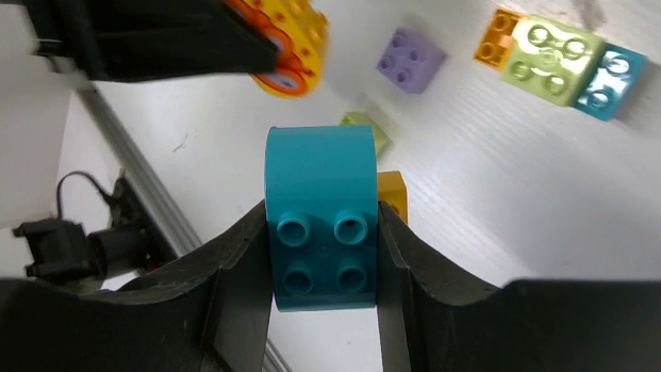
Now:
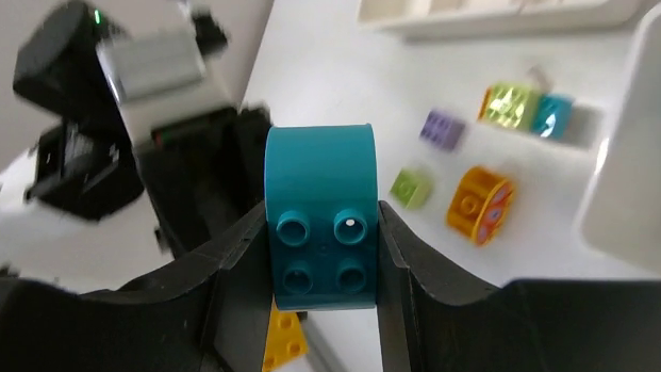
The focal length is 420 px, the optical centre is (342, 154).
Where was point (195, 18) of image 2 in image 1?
moved
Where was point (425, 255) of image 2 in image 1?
on the gripper
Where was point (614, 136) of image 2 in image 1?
out of view
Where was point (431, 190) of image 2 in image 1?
[388, 143]
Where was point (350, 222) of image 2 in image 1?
moved
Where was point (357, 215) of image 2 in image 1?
moved
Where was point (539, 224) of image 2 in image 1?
[544, 222]
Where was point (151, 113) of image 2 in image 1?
out of view
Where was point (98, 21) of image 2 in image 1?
out of view
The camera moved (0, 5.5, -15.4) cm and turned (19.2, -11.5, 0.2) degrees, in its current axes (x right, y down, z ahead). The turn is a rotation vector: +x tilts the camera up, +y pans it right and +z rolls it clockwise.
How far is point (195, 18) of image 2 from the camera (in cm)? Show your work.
Match in image 1: it moved, so can't triangulate
Depth ~ 19.5 cm
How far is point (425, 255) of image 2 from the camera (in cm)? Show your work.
Match in image 1: it moves with the camera, so can't triangulate
Depth ~ 9.3 cm
